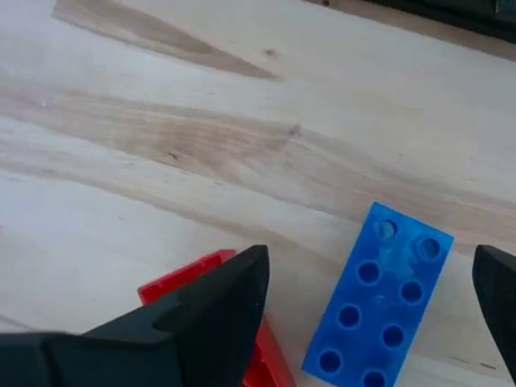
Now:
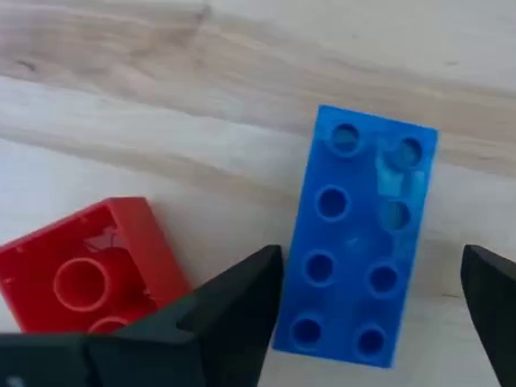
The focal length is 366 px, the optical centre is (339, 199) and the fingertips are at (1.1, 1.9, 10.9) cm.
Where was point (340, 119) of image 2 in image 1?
[386, 216]
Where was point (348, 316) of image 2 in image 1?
[362, 357]
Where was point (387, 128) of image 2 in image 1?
[418, 228]
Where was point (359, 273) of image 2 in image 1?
[376, 327]
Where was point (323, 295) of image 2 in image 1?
[348, 337]
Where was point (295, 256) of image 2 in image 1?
[333, 305]
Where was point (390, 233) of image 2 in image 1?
[405, 304]
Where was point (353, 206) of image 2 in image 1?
[383, 278]
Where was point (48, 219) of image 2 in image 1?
[179, 264]
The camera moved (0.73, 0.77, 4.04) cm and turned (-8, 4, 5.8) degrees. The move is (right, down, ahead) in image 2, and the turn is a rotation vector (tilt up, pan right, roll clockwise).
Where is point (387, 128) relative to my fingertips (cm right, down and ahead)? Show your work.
In image 1: (418, 228)
Lens distortion: small
Without the rotation = (418, 228) rotated by (8, -4, -5.8) degrees = (392, 170)
Shift in y = 170 - 128 = 42 px
Pixels from centre = 170 - 199 = -29 px
Depth = (focal length * move down - pixels from centre * move ahead) / shift = (366 * 0.77 - (-29) * 4.04) / 42 = (281.82 - (-117.16)) / 42 = 398.98 / 42 = 9.5 cm
Right of the camera = (x - centre x) * depth / focal length = (387 - 339) * 9.5 / 366 = 1.2 cm
Down from the camera = (y - centre y) * depth / focal length = (128 - 199) * 9.5 / 366 = -1.8 cm
From the fingertips = (right, down, depth) - fingertips = (1.2, -1.8, 9.5) - (1.1, 1.9, 10.9) = (0.1, -3.7, -1.4) cm
Between the fingers? no
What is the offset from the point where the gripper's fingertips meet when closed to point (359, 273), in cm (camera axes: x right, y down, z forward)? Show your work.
In image 1: (376, 327)
Lens distortion: small
Without the rotation = (376, 327) rotated by (8, -4, -5.8) degrees = (359, 269)
Shift in y = 269 - 273 = -4 px, too small to triangulate
Depth ~ 9.2 cm
Right of the camera = (x - centre x) * depth / focal length = (359 - 339) * 9.2 / 366 = 0.5 cm
Down from the camera = (y - centre y) * depth / focal length = (273 - 199) * 9.2 / 366 = 1.9 cm
From the fingertips = (right, down, depth) - fingertips = (0.5, 1.9, 9.2) - (1.1, 1.9, 10.9) = (-0.6, 0.0, -1.7) cm
Between the fingers? yes
